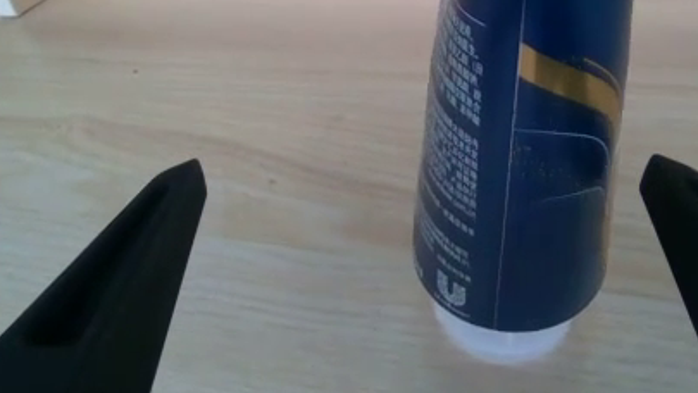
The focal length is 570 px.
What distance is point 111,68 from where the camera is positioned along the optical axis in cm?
36.0

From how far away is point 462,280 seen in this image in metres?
0.142

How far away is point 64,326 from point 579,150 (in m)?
0.092

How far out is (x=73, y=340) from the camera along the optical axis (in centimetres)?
8.2

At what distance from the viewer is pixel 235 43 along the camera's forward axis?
0.359m

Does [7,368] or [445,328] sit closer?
[7,368]

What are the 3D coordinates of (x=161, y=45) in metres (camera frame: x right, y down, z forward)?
(-0.119, -0.096, 0.372)

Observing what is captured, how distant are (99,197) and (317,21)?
6.92 inches

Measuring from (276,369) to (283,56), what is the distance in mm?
205

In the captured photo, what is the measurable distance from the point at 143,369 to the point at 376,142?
0.186 meters

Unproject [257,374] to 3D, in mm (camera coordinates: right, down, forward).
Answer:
(-29, 58, 187)

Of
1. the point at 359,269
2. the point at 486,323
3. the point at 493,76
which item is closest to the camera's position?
the point at 493,76

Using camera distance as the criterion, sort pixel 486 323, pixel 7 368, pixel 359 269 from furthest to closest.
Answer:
pixel 359 269 → pixel 486 323 → pixel 7 368

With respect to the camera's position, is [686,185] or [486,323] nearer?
[686,185]

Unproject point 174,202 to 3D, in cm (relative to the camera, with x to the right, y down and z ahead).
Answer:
(-3.1, 0.1, 10.6)

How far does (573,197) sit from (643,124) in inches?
6.63

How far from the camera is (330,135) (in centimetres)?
27.5

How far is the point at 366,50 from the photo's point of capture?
326 mm

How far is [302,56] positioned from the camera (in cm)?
33.3

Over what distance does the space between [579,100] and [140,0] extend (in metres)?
0.408

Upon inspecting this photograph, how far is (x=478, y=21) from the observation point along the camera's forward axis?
9.7 cm

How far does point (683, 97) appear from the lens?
264 millimetres

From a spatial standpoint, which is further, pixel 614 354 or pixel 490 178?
pixel 614 354
